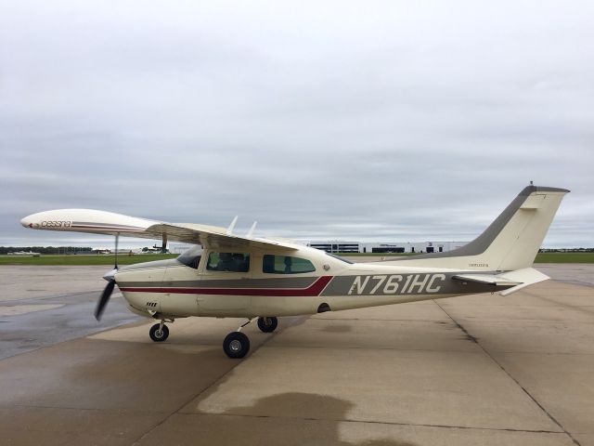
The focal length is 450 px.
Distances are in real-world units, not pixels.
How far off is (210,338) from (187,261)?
196 centimetres

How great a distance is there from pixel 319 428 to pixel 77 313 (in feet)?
36.7

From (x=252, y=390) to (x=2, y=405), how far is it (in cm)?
317

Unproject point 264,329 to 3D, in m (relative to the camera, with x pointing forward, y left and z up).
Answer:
(10.90, 0.77, -2.55)

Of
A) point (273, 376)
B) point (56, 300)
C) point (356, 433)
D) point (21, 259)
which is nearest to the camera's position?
point (356, 433)

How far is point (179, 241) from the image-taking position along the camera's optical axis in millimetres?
9102

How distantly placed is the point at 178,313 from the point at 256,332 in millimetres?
2270

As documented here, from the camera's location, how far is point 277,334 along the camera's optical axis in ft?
35.0

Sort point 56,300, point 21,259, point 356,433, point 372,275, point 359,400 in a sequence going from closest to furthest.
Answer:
1. point 356,433
2. point 359,400
3. point 372,275
4. point 56,300
5. point 21,259

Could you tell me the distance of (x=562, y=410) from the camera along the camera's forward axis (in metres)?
5.60

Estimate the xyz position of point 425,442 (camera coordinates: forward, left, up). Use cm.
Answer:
(462, -131, -224)

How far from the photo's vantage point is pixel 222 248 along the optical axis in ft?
30.0

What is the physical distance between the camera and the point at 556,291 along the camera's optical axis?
2031 centimetres

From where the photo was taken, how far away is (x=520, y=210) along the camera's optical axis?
30.2 feet

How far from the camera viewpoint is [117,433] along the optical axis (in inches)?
191

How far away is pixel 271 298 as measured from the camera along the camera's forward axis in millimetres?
9031

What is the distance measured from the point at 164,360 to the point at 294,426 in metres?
3.91

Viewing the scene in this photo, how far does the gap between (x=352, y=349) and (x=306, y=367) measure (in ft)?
5.33

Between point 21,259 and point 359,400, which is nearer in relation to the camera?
point 359,400

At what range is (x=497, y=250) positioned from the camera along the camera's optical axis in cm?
923

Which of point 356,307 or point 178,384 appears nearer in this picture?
point 178,384

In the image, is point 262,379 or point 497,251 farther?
point 497,251

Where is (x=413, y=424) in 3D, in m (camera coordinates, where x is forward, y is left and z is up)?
(5.12, -1.32, -2.27)
